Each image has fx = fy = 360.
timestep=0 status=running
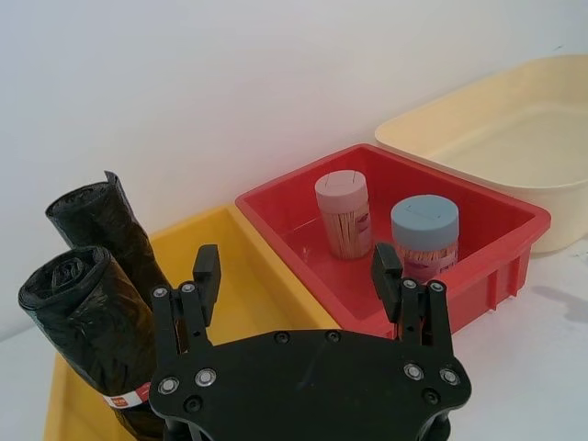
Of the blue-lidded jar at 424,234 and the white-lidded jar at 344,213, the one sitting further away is the white-lidded jar.
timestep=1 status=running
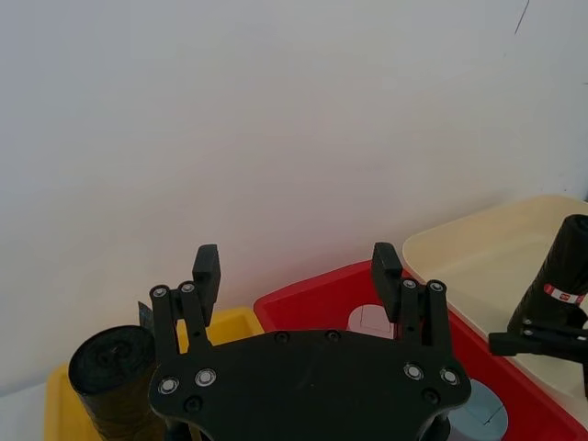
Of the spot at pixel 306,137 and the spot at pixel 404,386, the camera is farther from the spot at pixel 306,137.
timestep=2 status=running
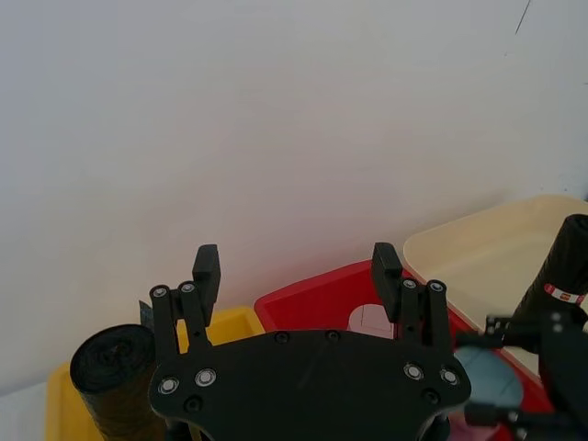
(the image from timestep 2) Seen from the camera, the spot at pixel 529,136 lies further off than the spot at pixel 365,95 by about 17.0 centimeters.
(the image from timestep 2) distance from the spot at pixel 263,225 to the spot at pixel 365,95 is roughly 18.0 centimeters
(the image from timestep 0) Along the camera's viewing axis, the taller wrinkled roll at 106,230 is 24.6 centimeters out.
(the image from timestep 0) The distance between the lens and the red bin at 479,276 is 24.0 centimeters.
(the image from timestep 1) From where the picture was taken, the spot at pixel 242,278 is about 43.6 centimeters away.
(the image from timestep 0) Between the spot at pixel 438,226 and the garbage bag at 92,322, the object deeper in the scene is the spot at pixel 438,226.
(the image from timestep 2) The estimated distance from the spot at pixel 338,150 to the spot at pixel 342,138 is 1.4 centimeters.
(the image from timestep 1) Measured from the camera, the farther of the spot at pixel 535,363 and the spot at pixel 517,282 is the spot at pixel 517,282.
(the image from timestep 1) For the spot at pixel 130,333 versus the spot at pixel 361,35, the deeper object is the spot at pixel 361,35.
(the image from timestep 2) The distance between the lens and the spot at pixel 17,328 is 34.2 centimeters.
